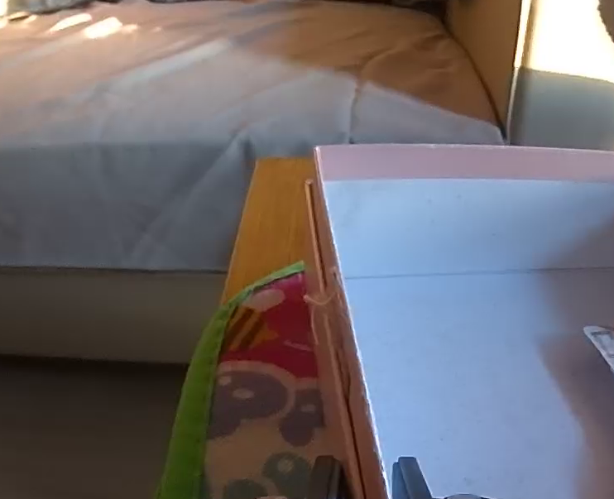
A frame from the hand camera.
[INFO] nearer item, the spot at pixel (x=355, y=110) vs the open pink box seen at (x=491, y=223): The open pink box seen at (x=491, y=223)
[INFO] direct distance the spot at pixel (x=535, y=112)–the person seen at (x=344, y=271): Not in this picture
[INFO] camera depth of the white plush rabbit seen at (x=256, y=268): Not found
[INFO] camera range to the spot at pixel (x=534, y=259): 0.28m
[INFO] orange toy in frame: No
